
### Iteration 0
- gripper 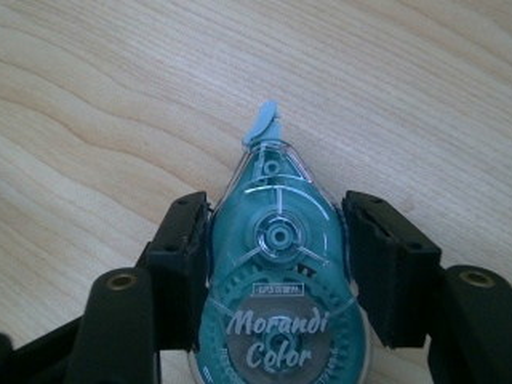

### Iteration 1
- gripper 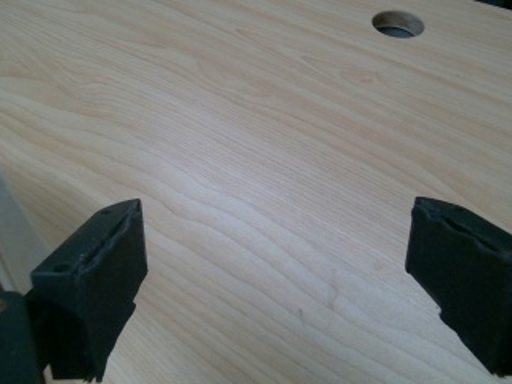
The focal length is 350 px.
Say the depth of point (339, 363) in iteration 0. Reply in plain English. It's 7.9cm away.
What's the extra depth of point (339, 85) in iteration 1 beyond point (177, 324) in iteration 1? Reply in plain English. It's 10.9cm farther away.
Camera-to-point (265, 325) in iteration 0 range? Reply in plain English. Roughly 7.9cm.
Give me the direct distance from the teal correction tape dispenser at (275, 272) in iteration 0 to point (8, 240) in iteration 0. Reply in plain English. It comes to 10.8cm.
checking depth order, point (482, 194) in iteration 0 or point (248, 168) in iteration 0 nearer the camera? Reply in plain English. Point (248, 168) in iteration 0.
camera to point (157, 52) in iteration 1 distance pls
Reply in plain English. I'd say 31.9cm.
